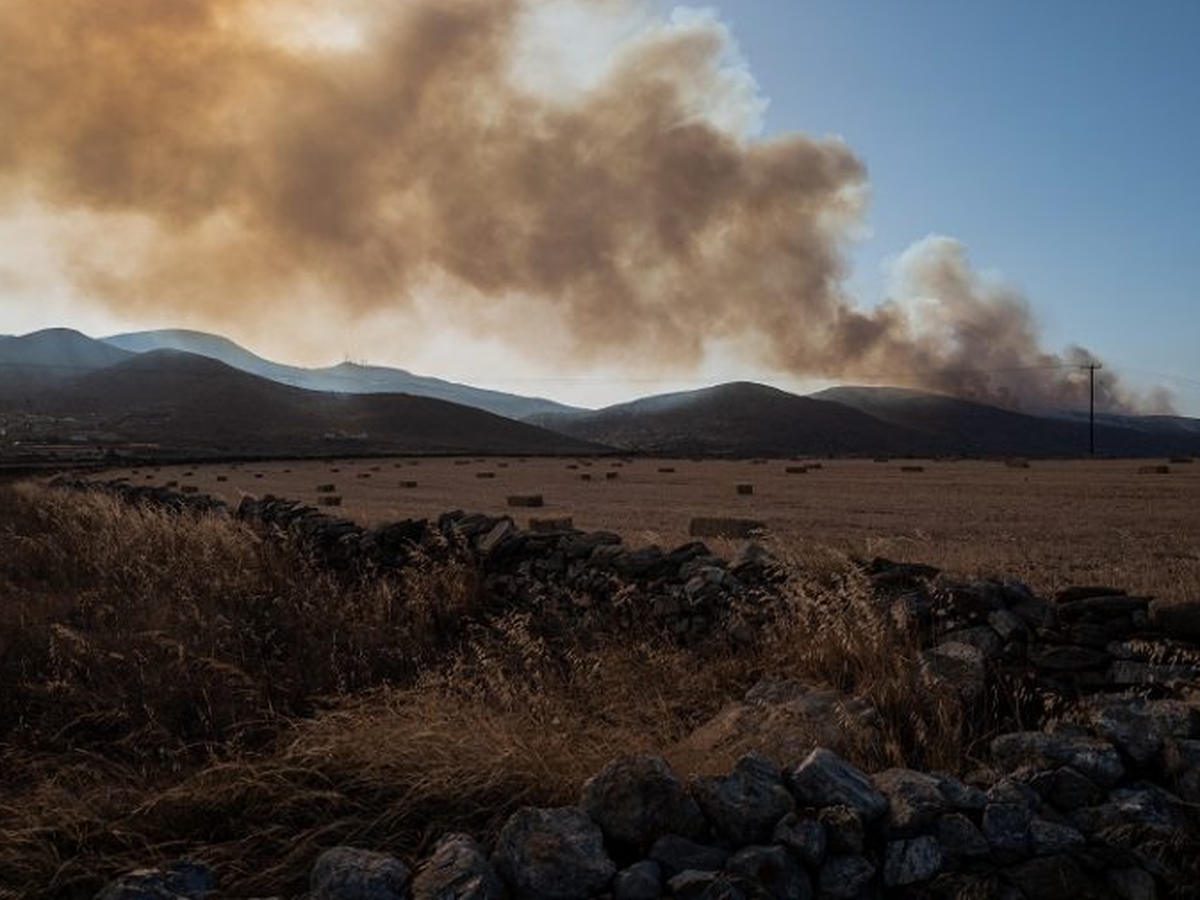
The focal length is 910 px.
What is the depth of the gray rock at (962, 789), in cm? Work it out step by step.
Endpoints: (931, 776), (987, 800)
Actual size ~ 35.6 cm
Size in pixels = sqrt((987 - 931)**2 + (800 - 776)**2) = 61 px
Distance from the camera = focal length * actual size / size in pixels = 910 * 35.6 / 61 = 531.1 cm
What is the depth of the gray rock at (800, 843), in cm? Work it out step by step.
Endpoints: (777, 823), (825, 857)
Actual size ~ 31.2 cm
Size in pixels = sqrt((825 - 777)**2 + (857 - 823)**2) = 59 px
Distance from the camera = focal length * actual size / size in pixels = 910 * 31.2 / 59 = 481.2 cm
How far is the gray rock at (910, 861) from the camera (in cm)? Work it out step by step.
Endpoints: (884, 861), (943, 861)
Actual size ~ 32.2 cm
Size in pixels = 943 - 884 = 59 px
Distance from the camera = focal length * actual size / size in pixels = 910 * 32.2 / 59 = 496.6 cm
